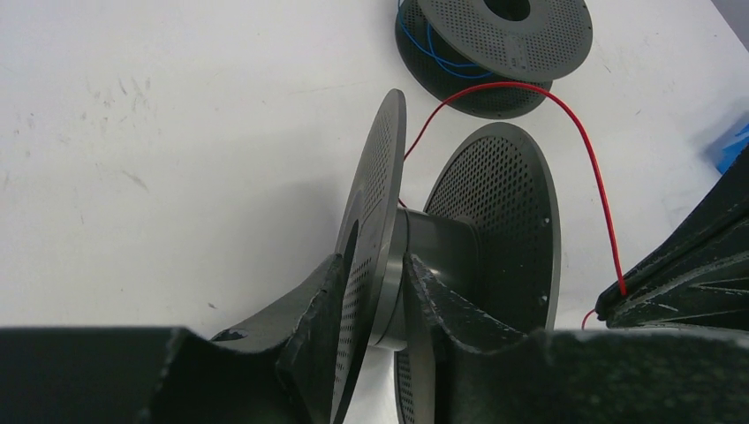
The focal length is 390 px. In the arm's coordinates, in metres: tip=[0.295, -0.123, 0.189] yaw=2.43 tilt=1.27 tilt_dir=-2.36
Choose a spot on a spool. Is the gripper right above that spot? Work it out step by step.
Spool: pixel (504, 213)
Spot straight below the gripper: (375, 263)
Gap right in the image ≈ 0.068 m
Gap up in the image ≈ 0.033 m
Image right, in the arm's axes = (cos(yaw), sin(yaw)) = (cos(2.43), sin(2.43)) = (-0.757, 0.653)
Image up, in the arm's axes = (-sin(yaw), cos(yaw)) = (-0.653, -0.757)
Move = gap right × image right + gap up × image up = 0.068 × (-0.757, 0.653) + 0.033 × (-0.653, -0.757) = (-0.073, 0.019) m
Goal = tip + move = (0.295, -0.123) + (-0.073, 0.019) = (0.222, -0.104) m
Distance to move = √((-0.073)² + 0.019²) = 0.075 m
Lined up (within 0.02 m)? 0.075 ≥ 0.02, so no
